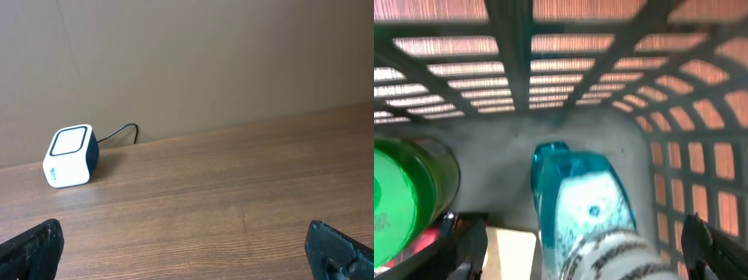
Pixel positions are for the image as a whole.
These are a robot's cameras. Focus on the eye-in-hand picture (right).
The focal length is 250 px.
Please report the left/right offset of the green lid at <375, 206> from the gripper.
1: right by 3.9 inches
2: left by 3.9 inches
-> 2: left by 3.9 inches
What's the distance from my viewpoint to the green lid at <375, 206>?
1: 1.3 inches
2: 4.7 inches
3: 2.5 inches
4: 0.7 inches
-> 2: 4.7 inches
